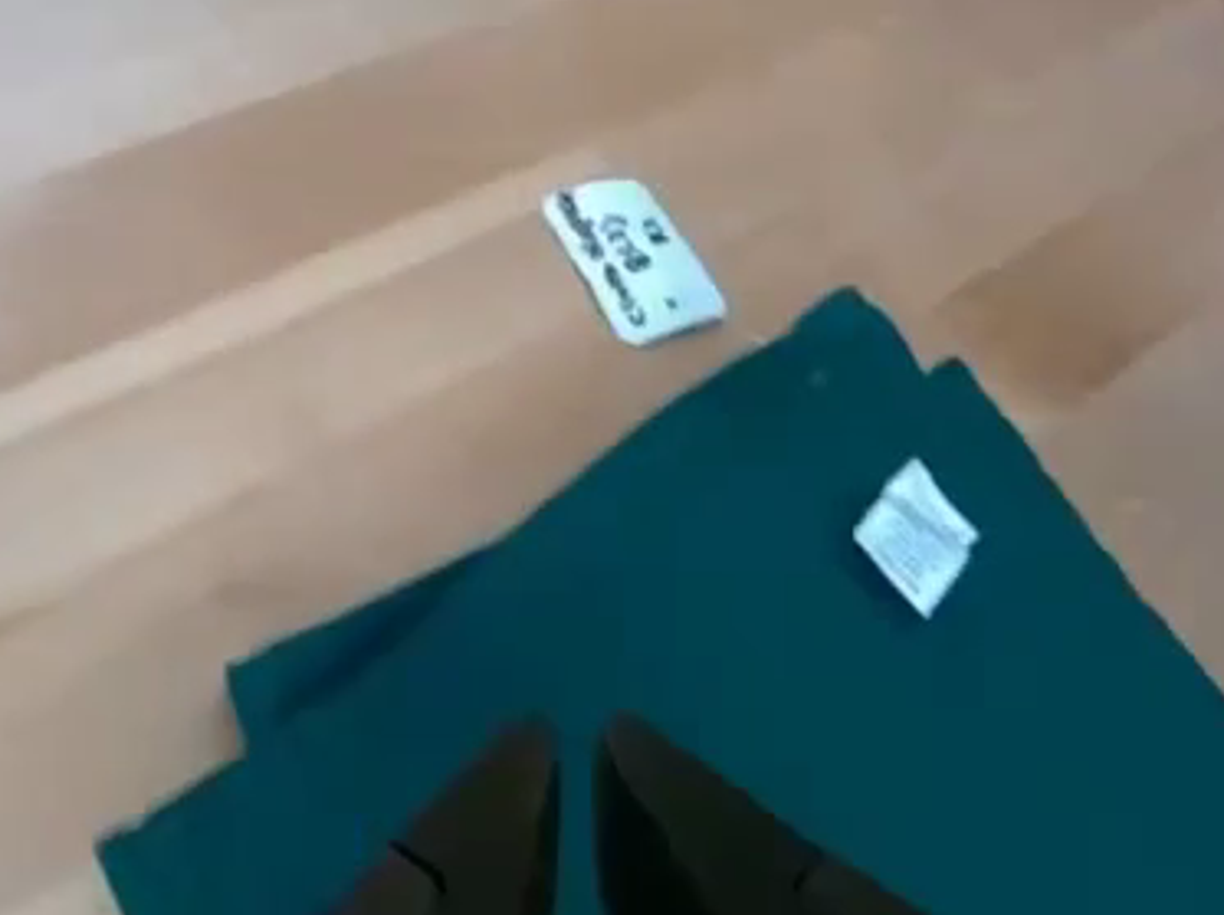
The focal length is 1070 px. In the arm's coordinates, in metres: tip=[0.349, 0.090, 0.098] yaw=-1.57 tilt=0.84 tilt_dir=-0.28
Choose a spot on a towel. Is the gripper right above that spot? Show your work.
Towel: at (890, 792)
Where the gripper would land: (360, 912)
Error right in the image ≈ 0.119 m
Error up in the image ≈ 0.030 m
Image right, in the arm's axes = (cos(yaw), sin(yaw)) = (cos(-1.57), sin(-1.57)) = (0.001, -1.000)
Image up, in the arm's axes = (-sin(yaw), cos(yaw)) = (1.000, 0.001)
Move = error right · image right + error up · image up = 0.119 · (0.001, -1.000) + 0.030 · (1.000, 0.001) = (0.030, -0.119) m
Goal = tip + move = (0.349, 0.090) + (0.030, -0.119) = (0.379, -0.029) m
Length of the move = √(0.030² + (-0.119)²) = 0.123 m
Lined up (within 0.02 m)? 0.123 ≥ 0.02, so no
